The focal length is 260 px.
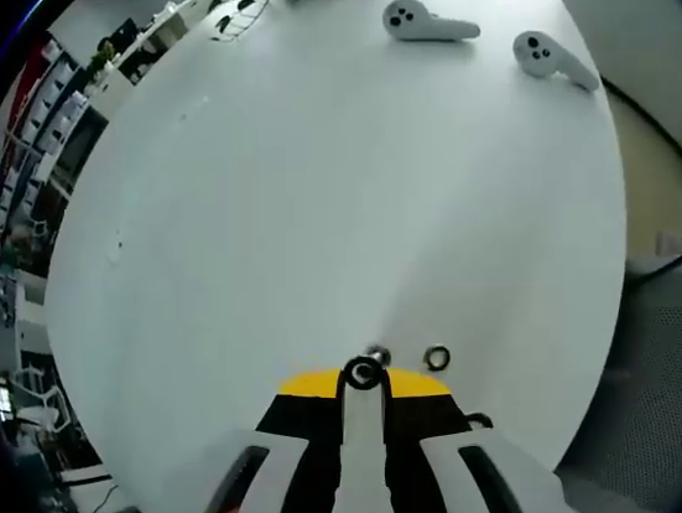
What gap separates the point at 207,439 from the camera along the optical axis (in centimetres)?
19.6

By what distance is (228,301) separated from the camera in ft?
0.73

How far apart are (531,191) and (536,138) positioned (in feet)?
0.23

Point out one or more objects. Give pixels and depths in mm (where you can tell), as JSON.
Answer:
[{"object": "shelves", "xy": [38, 125]}, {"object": "white bench", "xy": [317, 200], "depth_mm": 225}]

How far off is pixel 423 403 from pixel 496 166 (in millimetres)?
207

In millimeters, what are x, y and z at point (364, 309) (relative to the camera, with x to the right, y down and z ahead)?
(17, 39, 193)

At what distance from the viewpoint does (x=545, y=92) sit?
0.20 meters

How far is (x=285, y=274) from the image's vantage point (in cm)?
21.5

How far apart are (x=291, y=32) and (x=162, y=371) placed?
1.789 feet

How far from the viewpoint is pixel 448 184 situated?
0.20 metres

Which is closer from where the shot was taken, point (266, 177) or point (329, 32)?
point (266, 177)

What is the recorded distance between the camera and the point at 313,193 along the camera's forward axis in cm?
22.8

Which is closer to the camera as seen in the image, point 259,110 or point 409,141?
point 409,141

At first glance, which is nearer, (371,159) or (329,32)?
(371,159)

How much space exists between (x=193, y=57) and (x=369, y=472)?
0.81 metres

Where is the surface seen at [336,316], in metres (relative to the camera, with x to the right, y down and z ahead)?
(-0.004, 0.046, 0.197)

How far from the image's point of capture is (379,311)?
190mm

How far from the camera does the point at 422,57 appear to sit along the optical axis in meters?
0.25
